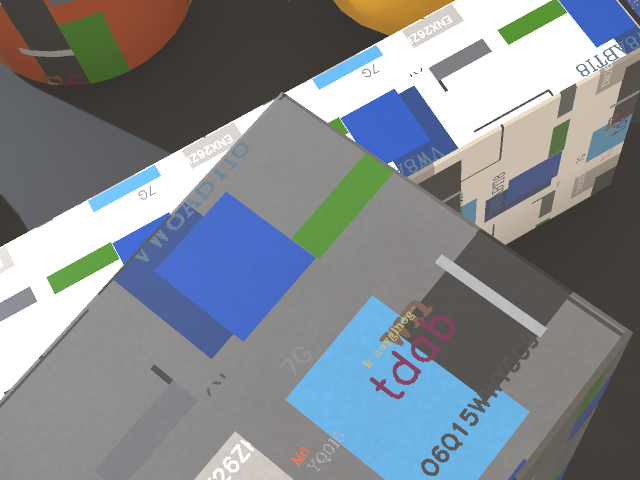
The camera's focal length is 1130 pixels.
<question>How far off is the surface at 433,64 from whoever took this picture? No need to be exact. Spell it out.</question>
<answer>Two hundred ninety-four millimetres</answer>
<question>Are the camera and the surface at 355,13 separated by more than 700 millimetres? Write 1 for yes and 0 for no.</question>
<answer>0</answer>
<question>Range to the surface at 48,324? No need to be exact. Spell it out.</question>
<answer>Two hundred seventy-seven millimetres</answer>
